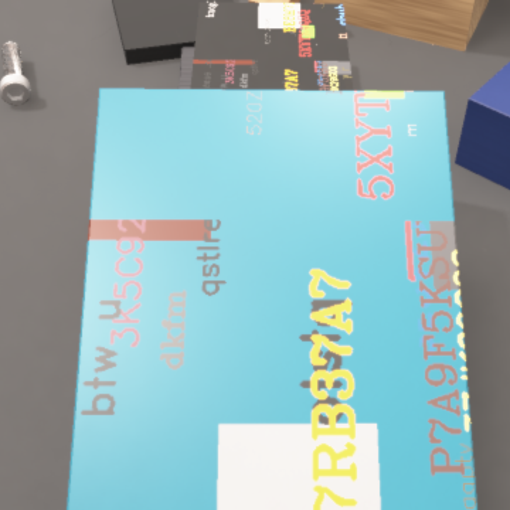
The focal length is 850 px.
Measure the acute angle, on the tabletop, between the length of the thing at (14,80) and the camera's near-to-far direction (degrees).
14
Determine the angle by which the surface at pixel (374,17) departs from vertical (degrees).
0
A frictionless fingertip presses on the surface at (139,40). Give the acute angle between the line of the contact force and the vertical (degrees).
1
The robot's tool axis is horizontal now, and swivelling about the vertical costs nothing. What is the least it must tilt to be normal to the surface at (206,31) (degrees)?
90
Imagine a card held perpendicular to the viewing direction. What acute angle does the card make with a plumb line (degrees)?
46
